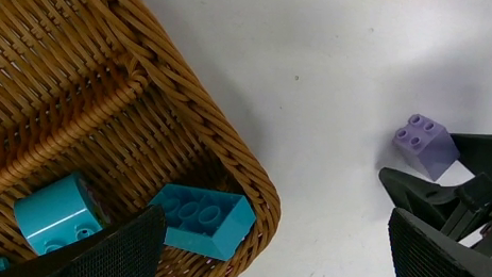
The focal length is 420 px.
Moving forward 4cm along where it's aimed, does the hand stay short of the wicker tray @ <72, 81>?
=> yes
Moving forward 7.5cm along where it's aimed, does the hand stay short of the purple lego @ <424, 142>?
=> yes
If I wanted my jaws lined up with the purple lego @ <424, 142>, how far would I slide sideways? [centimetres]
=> 10.7 to the right
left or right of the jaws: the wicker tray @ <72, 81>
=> left
